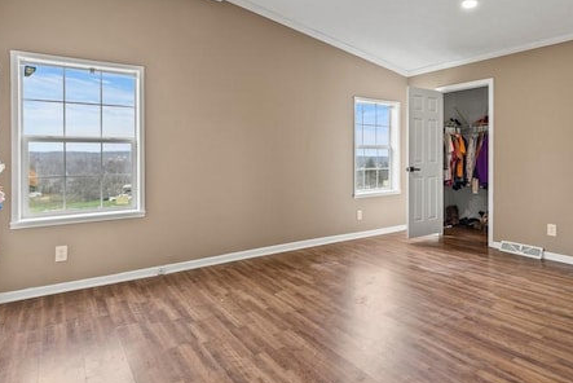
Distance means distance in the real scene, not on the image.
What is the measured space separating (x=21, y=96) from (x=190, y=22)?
1616mm

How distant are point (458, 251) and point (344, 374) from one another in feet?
9.69

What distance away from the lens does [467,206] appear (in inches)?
235

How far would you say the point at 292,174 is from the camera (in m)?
4.49

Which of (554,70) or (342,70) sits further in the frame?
(342,70)

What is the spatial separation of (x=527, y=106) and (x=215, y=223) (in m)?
3.75

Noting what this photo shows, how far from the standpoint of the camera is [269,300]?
3.06 meters

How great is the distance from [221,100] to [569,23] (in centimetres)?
360

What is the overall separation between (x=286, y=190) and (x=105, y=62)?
2.28m

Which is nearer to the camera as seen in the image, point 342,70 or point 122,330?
point 122,330

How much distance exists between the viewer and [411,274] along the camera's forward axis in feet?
11.8

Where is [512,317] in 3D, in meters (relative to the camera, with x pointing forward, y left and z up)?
(2.65, -1.60, -0.88)

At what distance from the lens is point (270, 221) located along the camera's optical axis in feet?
14.4

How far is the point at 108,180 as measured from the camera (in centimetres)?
352

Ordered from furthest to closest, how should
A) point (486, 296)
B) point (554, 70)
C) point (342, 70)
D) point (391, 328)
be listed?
1. point (342, 70)
2. point (554, 70)
3. point (486, 296)
4. point (391, 328)

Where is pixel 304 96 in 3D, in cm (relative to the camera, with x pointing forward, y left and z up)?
(450, -23, 118)

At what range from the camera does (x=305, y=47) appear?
4.47 metres

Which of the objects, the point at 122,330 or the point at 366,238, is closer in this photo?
the point at 122,330

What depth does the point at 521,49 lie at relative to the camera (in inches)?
160

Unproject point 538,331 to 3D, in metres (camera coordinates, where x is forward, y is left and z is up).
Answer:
(2.43, -1.64, -0.90)

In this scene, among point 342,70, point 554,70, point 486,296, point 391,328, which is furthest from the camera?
point 342,70

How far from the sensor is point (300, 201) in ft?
15.0

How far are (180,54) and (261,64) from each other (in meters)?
0.92
